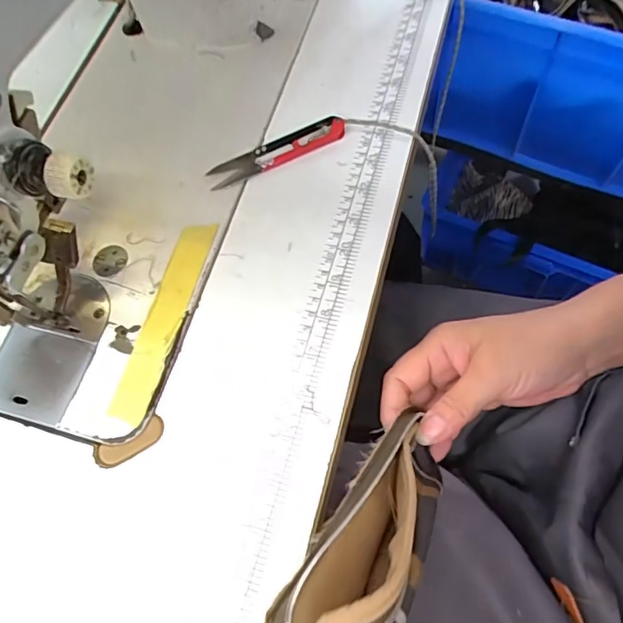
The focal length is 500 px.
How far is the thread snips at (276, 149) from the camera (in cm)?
36.9
